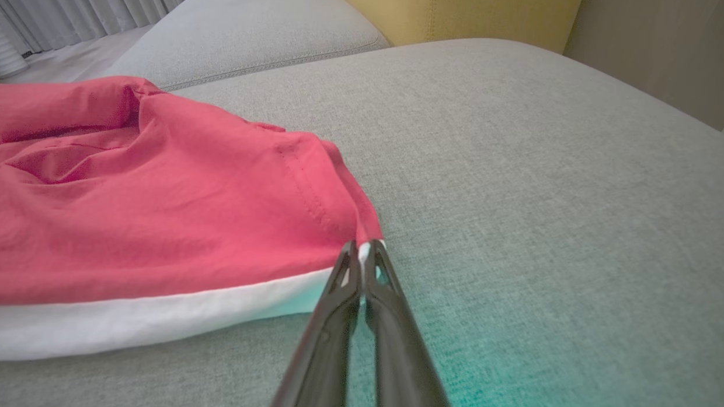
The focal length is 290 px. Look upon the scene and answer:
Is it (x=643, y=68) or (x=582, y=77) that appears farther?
(x=643, y=68)

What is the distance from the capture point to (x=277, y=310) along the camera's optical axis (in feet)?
0.361

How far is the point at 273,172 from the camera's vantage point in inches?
5.08

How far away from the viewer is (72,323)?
0.106 m

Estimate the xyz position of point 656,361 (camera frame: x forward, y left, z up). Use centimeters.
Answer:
(9.6, -10.7, -5.7)

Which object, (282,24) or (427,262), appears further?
(282,24)

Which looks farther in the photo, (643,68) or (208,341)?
(643,68)

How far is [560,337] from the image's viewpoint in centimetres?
10.4

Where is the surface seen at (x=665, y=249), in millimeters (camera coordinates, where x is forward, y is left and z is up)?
(127, -140, -21)

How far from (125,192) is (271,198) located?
91 mm

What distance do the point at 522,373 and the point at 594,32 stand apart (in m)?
0.663

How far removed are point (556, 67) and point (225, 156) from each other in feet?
1.038

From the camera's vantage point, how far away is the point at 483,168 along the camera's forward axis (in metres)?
0.170

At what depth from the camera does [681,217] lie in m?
0.140

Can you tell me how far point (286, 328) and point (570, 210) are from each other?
5.81 inches

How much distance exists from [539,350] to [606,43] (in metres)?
0.641

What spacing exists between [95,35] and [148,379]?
400.3 cm

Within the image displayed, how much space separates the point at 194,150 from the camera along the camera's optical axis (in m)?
0.156

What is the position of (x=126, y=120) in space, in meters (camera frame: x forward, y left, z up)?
(0.203, 0.166, 0.059)

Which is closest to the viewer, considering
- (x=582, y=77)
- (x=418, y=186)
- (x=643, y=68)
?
(x=418, y=186)

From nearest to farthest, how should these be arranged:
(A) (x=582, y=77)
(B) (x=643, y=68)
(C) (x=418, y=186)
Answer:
(C) (x=418, y=186), (A) (x=582, y=77), (B) (x=643, y=68)

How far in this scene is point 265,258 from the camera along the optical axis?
0.118 m

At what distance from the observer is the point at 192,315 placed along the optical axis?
0.107m
